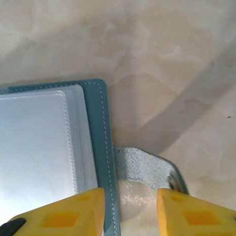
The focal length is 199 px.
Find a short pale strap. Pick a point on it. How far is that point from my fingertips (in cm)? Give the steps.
Where the fingertips would meet: at (131, 197), depth ~ 9.3 cm
Short pale strap: at (142, 174), depth ~ 12.3 cm
Forward = object depth - fingertip depth = 12.3 - 9.3 = 3.0 cm
Right of the fingertips ~ 0.7 cm
Down from the fingertips ~ -0.4 cm
Straight-line distance = sqrt(forward**2 + right**2 + down**2) = sqrt(3.0**2 + 0.7**2 + (-0.4)**2) = 3.1 cm
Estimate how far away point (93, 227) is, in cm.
6.8
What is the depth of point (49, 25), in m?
0.116
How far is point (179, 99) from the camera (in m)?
0.120
